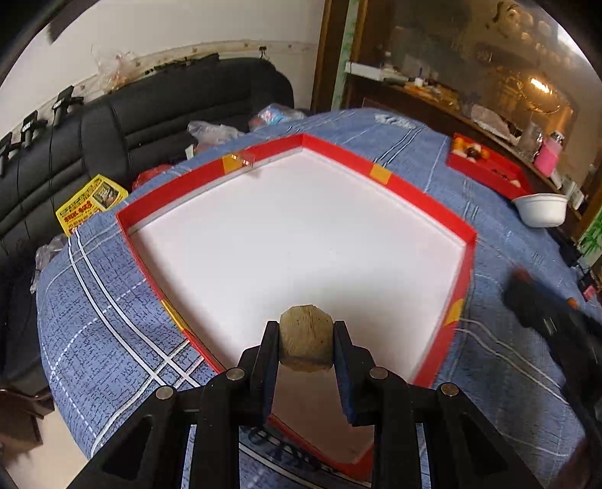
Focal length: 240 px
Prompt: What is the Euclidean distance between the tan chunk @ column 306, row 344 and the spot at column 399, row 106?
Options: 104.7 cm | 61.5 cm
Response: 104.7 cm

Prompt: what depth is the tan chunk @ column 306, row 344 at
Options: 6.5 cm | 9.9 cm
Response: 9.9 cm

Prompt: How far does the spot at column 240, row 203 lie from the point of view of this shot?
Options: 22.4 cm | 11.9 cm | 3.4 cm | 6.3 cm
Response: 22.4 cm

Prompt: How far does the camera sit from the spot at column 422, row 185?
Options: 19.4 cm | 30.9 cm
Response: 30.9 cm

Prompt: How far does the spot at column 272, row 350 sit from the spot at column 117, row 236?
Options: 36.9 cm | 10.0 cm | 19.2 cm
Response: 19.2 cm

